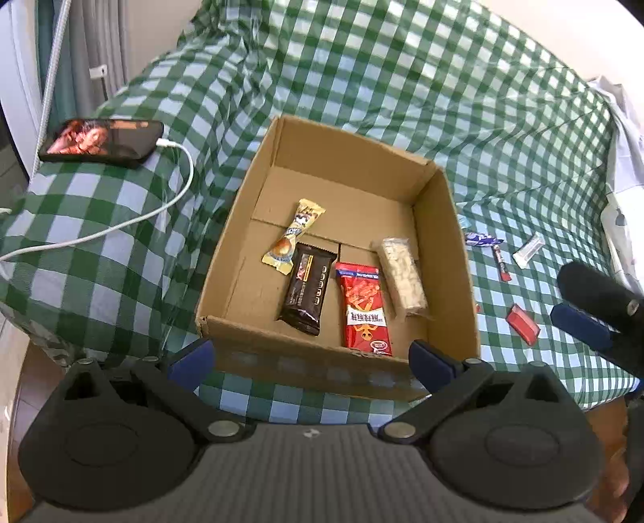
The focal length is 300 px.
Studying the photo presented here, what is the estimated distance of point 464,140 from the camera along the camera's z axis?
1.886 ft

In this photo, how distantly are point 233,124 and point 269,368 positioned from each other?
18.44 inches

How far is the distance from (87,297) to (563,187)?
1.11 m

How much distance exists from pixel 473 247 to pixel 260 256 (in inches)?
16.62

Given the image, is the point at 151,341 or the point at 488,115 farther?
the point at 488,115

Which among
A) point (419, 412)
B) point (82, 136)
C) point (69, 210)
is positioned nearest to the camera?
point (419, 412)

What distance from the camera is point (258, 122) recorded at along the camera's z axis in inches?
22.51

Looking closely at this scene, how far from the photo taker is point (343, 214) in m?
0.47

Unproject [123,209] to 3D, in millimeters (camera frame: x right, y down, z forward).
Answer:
(-189, -59, 251)

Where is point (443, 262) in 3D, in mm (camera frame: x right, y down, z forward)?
(178, -10, 383)

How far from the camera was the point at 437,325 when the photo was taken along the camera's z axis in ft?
1.18

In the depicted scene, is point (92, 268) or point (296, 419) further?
point (296, 419)

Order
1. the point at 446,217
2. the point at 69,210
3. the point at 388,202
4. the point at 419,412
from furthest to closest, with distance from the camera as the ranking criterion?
the point at 388,202
the point at 446,217
the point at 69,210
the point at 419,412

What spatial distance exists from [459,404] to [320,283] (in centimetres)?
30.6

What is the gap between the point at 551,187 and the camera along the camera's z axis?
657 millimetres

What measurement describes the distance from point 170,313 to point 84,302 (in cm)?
14.0

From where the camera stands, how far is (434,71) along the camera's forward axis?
0.54 meters

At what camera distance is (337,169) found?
481mm

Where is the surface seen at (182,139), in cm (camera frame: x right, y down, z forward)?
(-17.3, -17.1, 34.2)

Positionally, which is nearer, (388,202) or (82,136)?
(82,136)

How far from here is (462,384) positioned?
0.252ft

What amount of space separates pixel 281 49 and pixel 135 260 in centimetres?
54.2

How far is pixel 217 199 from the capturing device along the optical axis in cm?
46.0
